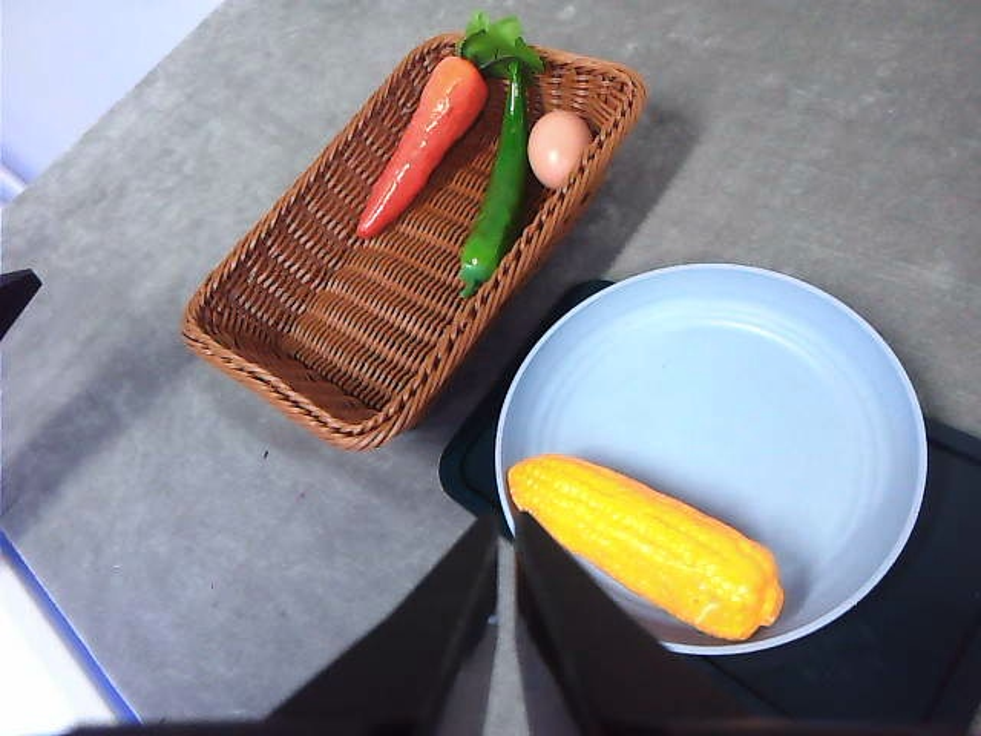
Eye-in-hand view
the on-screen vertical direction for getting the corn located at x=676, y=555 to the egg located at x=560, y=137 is up
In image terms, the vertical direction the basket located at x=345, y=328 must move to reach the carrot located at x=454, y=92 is up.
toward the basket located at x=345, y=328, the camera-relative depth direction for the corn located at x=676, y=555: farther
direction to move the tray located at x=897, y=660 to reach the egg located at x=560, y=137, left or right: left
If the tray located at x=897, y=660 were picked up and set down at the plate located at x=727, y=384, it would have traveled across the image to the left.
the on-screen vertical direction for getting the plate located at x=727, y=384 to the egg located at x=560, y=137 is up
